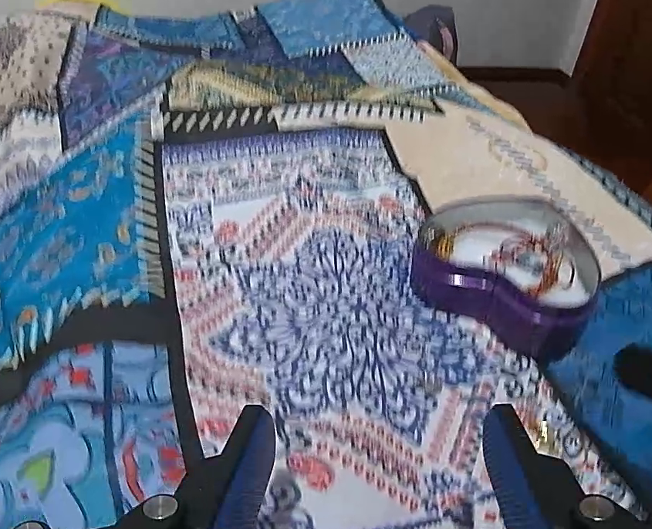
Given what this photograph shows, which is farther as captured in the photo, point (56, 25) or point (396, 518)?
point (56, 25)

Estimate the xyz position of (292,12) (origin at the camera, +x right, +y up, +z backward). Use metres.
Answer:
(-0.068, 0.431, -0.732)

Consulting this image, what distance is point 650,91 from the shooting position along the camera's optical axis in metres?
1.536

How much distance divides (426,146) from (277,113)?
0.120 m

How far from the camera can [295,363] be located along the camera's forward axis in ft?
0.684

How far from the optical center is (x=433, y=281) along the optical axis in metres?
0.236

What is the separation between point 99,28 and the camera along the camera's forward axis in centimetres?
57.2

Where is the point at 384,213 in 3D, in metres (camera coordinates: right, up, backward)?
(0.037, 0.032, -0.301)

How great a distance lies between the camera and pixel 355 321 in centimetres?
23.2

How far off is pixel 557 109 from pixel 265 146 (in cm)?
196.6

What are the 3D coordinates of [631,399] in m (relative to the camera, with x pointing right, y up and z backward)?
(0.153, -0.067, -0.196)

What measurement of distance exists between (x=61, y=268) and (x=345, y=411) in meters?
0.174

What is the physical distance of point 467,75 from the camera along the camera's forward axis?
1873mm

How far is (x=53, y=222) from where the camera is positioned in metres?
0.255

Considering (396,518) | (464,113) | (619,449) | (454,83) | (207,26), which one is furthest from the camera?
(207,26)

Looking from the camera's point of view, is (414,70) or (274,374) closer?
(274,374)

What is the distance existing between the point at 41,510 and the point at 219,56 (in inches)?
26.73

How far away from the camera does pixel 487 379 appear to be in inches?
8.34

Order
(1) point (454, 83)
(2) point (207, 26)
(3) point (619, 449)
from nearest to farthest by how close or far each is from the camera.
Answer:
(3) point (619, 449) → (1) point (454, 83) → (2) point (207, 26)

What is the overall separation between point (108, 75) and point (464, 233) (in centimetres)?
44.5

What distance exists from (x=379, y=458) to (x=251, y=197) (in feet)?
0.605

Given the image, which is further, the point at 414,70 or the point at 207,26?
the point at 207,26

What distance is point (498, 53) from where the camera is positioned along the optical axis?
1.840 m
